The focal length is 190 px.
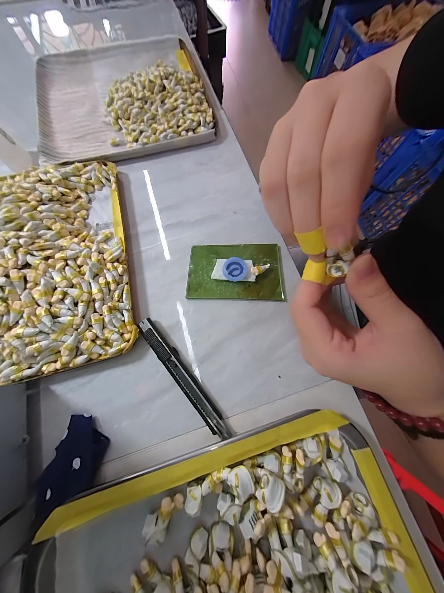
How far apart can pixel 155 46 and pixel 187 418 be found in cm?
55.6

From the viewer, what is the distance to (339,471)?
147mm

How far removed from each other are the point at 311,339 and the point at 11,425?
9.79 inches

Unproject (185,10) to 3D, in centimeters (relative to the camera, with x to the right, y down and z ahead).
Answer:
(-20.9, -163.5, 107.2)

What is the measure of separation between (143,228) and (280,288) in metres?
0.178

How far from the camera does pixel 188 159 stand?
26.0 centimetres

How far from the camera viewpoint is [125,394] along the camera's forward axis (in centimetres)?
17.8

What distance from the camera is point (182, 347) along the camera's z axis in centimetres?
19.1

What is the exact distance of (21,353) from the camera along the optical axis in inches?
6.41

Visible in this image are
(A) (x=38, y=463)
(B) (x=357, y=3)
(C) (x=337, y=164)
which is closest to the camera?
(C) (x=337, y=164)

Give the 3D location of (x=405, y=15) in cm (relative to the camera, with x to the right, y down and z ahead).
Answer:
(99.9, -152.5, 101.6)

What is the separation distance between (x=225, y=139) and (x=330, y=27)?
5.583 ft

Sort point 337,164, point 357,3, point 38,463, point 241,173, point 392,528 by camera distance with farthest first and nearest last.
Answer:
1. point 357,3
2. point 241,173
3. point 38,463
4. point 392,528
5. point 337,164

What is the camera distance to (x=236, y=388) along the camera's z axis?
180 millimetres

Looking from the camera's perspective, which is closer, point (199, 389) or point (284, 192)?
point (284, 192)

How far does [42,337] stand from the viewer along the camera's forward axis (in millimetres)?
168

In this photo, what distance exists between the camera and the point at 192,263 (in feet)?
0.692

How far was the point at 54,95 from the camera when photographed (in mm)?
283

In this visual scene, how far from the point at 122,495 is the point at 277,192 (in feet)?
0.764

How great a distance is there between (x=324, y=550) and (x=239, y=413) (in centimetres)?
9.8

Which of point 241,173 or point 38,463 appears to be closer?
point 38,463

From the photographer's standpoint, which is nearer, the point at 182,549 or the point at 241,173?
the point at 182,549

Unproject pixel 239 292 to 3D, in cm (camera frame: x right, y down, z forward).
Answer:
(1.9, -0.4, 20.3)
